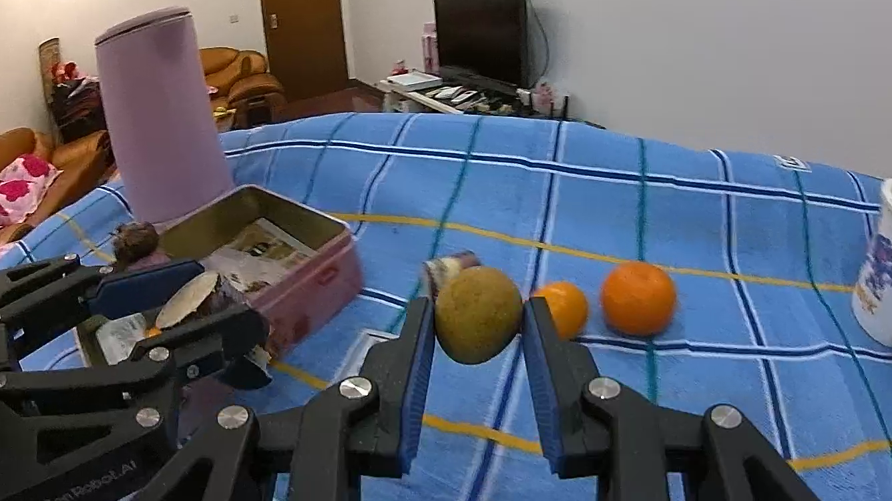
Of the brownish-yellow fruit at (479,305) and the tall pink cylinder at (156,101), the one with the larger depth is the tall pink cylinder.
